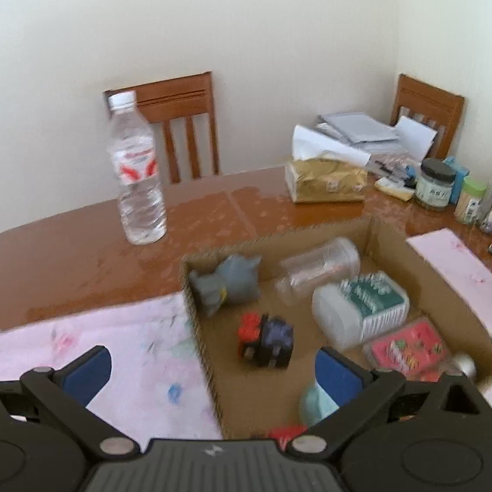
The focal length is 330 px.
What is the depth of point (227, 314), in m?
0.35
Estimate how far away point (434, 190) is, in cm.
46.6
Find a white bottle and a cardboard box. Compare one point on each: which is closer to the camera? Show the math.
White bottle: at (132, 149), depth ≈ 38.6 cm
Cardboard box: at (254, 402), depth ≈ 26.4 cm
Compare the depths: 26.4 < 38.6
Closer to the camera: cardboard box
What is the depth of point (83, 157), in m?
1.10
